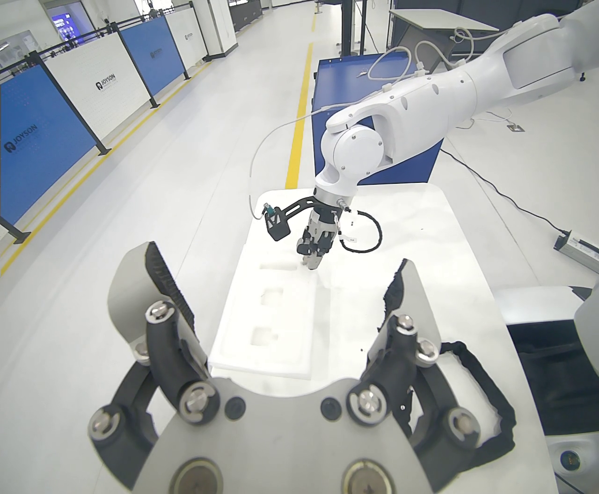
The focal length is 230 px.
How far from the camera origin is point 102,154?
9.099ft

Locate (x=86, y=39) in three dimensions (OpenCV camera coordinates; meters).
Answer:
(-2.483, -2.625, 2.422)

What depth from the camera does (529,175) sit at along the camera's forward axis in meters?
1.501

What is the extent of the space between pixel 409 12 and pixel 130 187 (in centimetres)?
337.2

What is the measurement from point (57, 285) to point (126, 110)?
2858mm

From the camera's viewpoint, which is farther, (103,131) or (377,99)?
(103,131)

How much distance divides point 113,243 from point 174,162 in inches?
42.46

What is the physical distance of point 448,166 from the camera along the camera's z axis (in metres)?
1.686

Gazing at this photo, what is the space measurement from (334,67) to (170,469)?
4.200 feet

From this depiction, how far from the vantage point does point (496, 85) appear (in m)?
0.278

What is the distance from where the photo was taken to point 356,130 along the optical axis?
12.59 inches

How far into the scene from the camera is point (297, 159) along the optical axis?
1.989 metres

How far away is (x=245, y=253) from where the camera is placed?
0.600 m

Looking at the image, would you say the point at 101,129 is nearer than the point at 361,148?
No

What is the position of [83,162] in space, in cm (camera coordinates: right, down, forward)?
(-253.6, -110.7, 264.2)

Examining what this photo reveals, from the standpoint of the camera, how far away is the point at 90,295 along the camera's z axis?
1.381 metres

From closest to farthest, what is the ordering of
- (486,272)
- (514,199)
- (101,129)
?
(486,272), (514,199), (101,129)
